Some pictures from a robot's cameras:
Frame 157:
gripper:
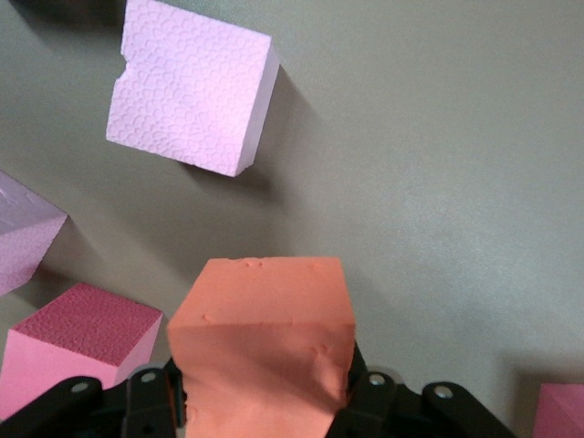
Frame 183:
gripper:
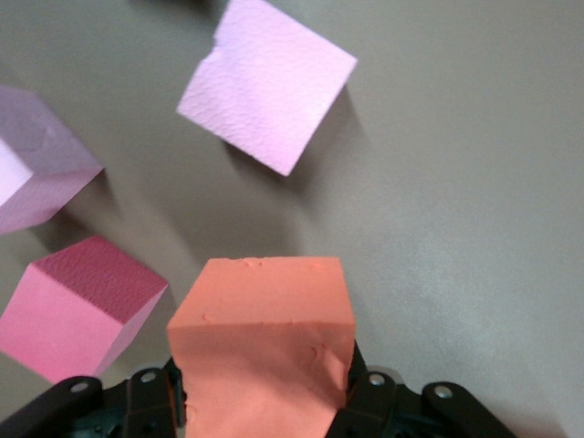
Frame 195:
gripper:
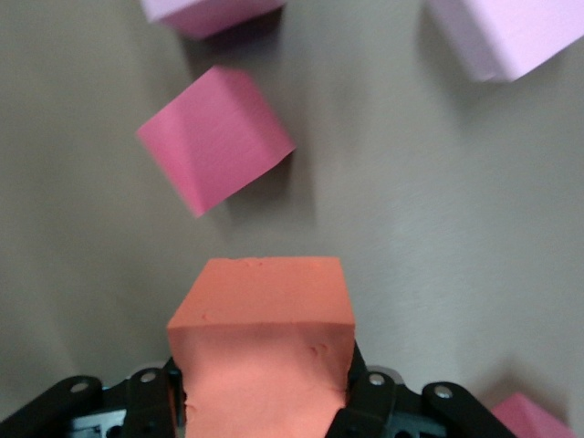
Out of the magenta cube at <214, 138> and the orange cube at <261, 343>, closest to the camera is the orange cube.
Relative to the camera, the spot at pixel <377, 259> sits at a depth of 10.5 inches.
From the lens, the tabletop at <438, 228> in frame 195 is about 9.9 inches away.
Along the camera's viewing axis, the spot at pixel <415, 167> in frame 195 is 9.4 inches out.
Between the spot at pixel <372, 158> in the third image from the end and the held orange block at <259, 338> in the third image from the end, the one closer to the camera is the held orange block at <259, 338> in the third image from the end.
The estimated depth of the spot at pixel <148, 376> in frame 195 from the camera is 4.1 inches.
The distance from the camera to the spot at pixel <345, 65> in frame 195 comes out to 8.8 inches.
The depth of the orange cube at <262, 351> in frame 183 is 4.4 inches.
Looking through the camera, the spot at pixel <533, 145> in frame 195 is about 8.8 inches away.
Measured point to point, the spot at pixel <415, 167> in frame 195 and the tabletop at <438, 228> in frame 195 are 1.9 inches apart.
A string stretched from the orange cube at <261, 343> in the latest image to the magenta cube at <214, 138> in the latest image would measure 4.8 inches.
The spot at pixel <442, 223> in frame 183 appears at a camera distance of 8.9 inches.
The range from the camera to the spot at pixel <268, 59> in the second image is 6.1 inches.
